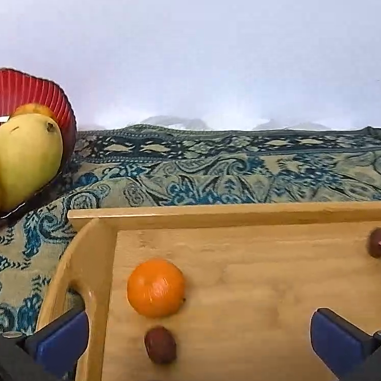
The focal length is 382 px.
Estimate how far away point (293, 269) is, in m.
0.298
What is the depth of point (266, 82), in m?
0.565
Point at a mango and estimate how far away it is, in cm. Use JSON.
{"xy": [25, 158], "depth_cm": 33.1}
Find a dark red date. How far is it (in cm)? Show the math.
Location: (160, 345)
Endpoints: (146, 350), (176, 342)
Apparent span = √((176 - 146)² + (350 - 342)²) = 31 px
Actual span ≈ 1.9 cm
Depth = focal length · actual span / apparent span = 382 · 1.9 / 31 = 23.4 cm
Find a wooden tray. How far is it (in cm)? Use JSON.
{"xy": [255, 209], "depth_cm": 32.9}
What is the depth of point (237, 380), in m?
0.225
